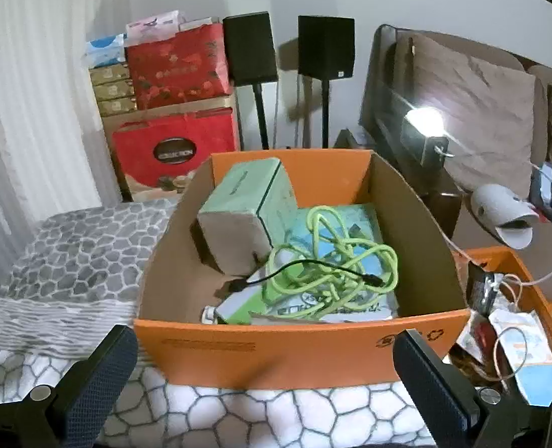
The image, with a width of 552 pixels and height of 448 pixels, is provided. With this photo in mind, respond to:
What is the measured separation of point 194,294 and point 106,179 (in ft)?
2.265

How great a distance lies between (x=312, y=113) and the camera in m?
1.204

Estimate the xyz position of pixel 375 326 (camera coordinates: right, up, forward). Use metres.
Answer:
(0.063, -0.063, 0.180)

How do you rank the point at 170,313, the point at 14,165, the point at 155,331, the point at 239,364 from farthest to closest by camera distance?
the point at 14,165 > the point at 170,313 > the point at 239,364 > the point at 155,331

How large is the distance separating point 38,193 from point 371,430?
2.246 ft

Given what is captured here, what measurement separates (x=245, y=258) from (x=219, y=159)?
0.171 meters

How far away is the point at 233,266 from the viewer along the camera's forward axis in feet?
1.117

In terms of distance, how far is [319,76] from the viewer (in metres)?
0.938

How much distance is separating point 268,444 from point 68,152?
711 mm

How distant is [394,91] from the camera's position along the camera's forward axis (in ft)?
3.264

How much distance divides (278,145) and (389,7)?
75.8 centimetres

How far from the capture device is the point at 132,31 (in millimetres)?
678

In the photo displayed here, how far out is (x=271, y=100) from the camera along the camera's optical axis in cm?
117.0

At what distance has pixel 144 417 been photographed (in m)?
0.208

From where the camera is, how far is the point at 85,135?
0.731 meters

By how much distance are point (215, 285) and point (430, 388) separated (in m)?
0.290

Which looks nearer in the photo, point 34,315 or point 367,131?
point 34,315

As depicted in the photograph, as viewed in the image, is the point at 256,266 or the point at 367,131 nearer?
the point at 256,266

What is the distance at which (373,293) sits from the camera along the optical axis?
269 millimetres

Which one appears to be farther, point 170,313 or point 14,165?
point 14,165

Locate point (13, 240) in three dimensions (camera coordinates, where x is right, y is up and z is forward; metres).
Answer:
(-0.563, -0.028, 0.490)

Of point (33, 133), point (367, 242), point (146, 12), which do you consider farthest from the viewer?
point (146, 12)

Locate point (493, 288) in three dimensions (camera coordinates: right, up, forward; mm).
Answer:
(327, -92, 372)
